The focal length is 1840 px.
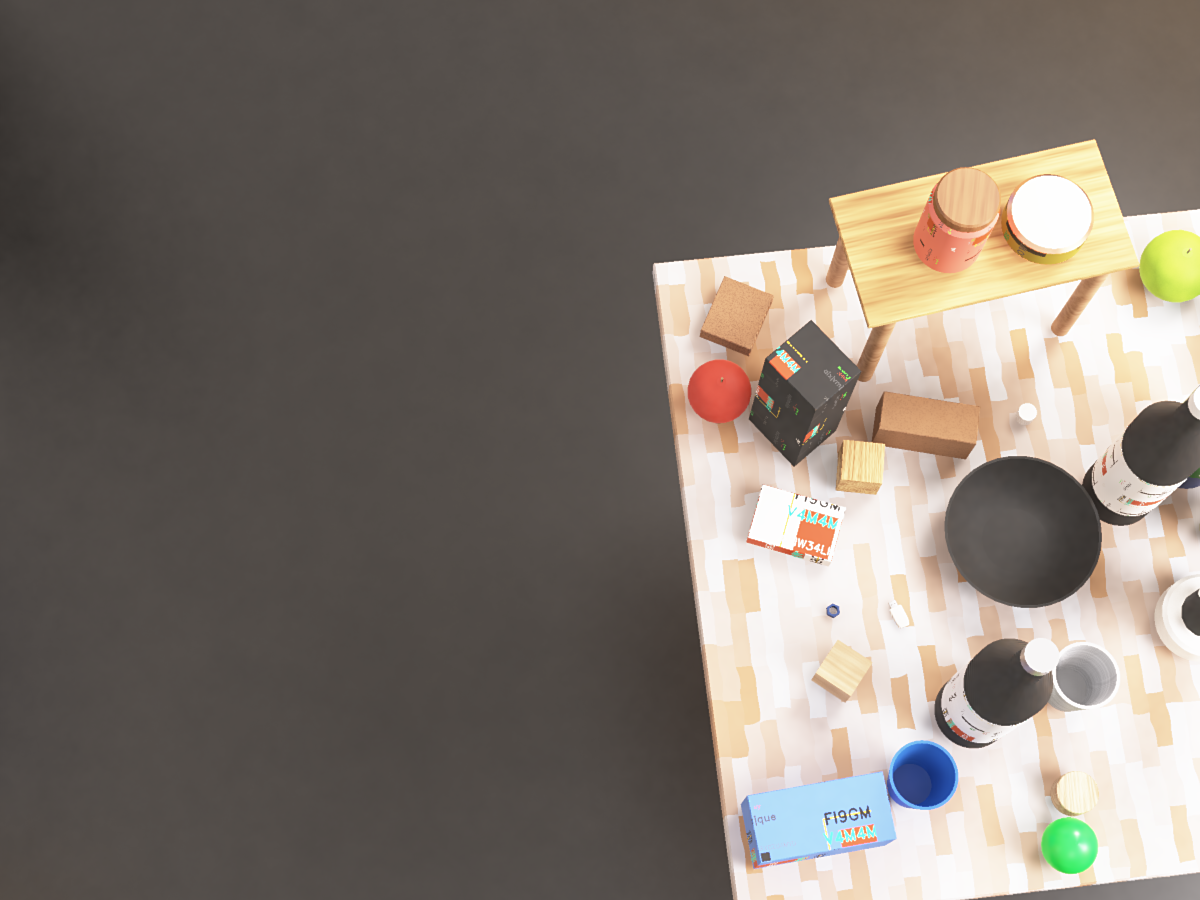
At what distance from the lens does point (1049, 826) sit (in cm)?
180.5

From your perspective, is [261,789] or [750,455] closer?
[750,455]

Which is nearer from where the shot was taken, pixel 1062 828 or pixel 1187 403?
pixel 1187 403

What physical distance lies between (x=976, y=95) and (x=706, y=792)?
1.128 m

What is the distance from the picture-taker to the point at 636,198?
2725 millimetres

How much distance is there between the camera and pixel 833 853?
1.803 meters

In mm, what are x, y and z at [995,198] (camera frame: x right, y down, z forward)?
(368, -234, 1710)

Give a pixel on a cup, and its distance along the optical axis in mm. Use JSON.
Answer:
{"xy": [922, 776], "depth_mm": 1847}

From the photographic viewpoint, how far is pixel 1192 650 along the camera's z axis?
185.8cm

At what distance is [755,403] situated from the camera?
1.904 m

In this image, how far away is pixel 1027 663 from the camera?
5.190 feet

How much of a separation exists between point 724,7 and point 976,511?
3.878ft

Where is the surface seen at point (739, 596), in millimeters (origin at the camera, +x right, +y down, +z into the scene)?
(145, 152, 1905)

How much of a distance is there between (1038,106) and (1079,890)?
115.4cm

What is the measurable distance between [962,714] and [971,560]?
0.672 feet

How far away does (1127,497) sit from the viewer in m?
1.844

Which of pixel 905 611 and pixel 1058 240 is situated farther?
pixel 905 611

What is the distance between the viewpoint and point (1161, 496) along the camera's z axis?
182.7cm
